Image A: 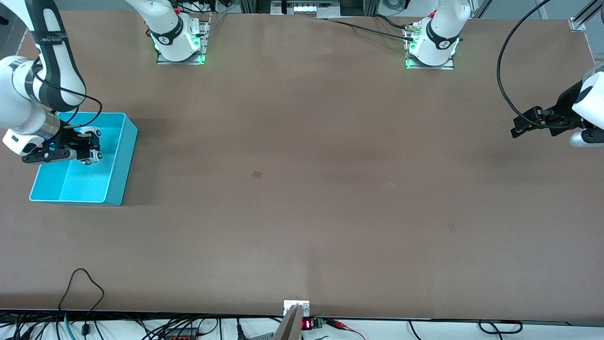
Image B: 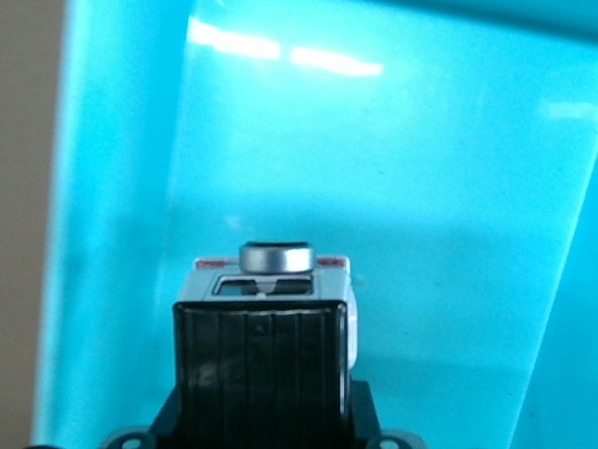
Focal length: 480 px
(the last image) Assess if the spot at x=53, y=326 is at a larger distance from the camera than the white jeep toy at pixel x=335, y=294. Yes.
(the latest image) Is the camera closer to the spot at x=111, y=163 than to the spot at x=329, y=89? Yes.
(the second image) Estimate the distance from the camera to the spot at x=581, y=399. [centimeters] ~22.6cm.
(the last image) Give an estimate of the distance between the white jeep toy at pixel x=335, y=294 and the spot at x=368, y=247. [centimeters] ~14.2cm.
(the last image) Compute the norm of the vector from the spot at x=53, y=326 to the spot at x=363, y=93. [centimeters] ~17.4cm.
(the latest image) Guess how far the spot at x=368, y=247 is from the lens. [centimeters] ~25.6cm.
